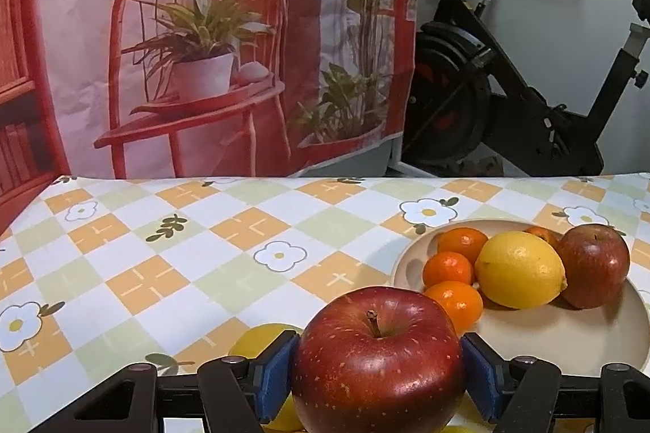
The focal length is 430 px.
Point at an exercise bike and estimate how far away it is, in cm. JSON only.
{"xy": [453, 113], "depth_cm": 134.4}
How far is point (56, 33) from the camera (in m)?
0.47
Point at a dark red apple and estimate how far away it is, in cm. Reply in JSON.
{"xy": [378, 369], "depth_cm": 11.4}
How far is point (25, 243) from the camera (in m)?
0.33
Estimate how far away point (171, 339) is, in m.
0.26
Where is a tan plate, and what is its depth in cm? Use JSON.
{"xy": [579, 341], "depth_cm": 27.8}
